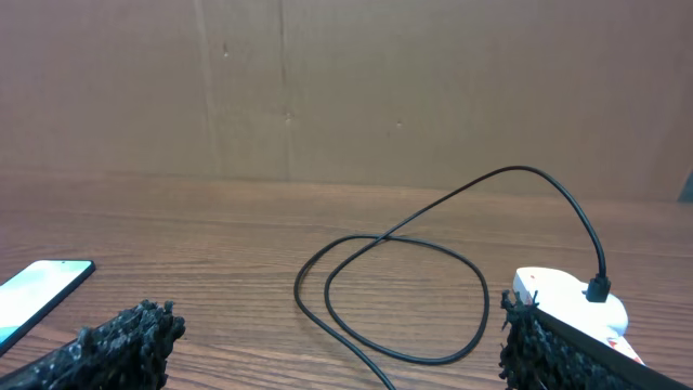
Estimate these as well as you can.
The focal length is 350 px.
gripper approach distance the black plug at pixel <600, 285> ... 15 cm
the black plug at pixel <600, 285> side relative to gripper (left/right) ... right
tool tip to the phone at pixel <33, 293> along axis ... 22 cm
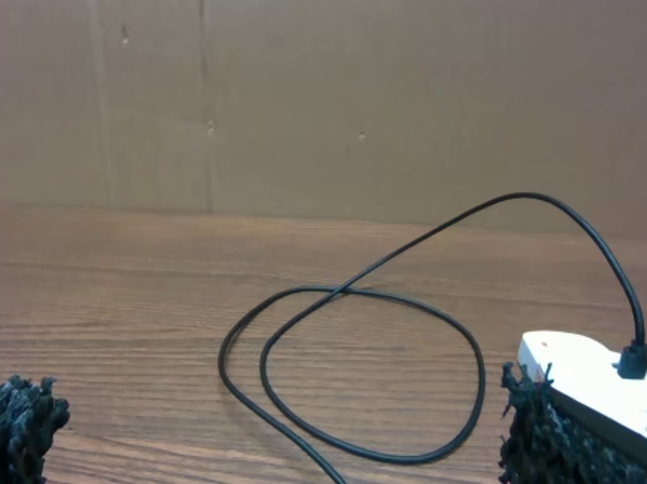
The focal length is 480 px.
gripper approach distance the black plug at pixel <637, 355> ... 15 cm
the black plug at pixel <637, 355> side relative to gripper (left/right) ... right
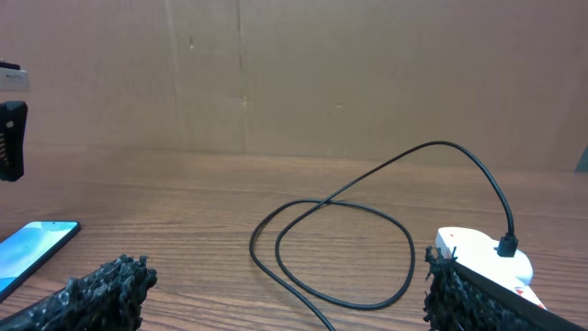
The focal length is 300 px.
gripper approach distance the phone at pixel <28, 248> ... 22 cm
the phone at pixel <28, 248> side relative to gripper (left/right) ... left
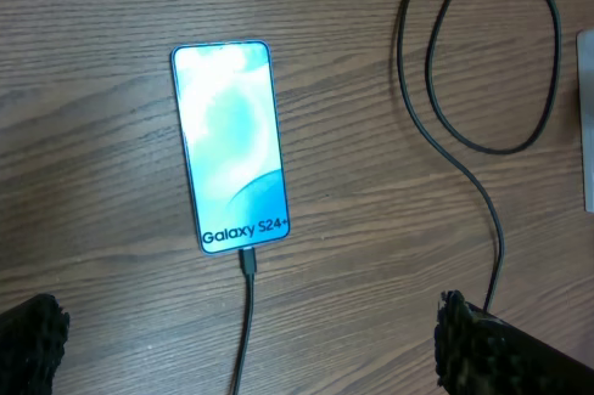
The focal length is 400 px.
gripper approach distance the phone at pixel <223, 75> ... 23 cm
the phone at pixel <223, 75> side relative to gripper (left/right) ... left
